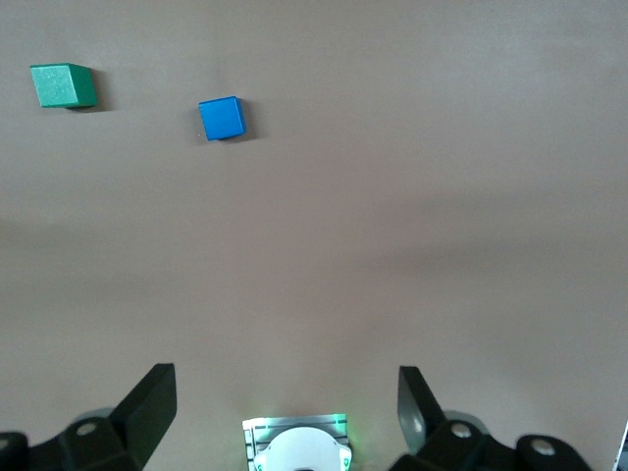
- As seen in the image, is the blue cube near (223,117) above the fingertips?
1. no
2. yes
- 2
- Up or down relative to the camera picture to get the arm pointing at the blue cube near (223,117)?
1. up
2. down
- 1
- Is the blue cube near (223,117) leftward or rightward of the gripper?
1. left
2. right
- 1
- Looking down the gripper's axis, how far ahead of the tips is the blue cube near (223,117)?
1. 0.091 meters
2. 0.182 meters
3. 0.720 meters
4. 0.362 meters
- 4
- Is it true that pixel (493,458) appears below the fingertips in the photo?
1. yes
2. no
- 1
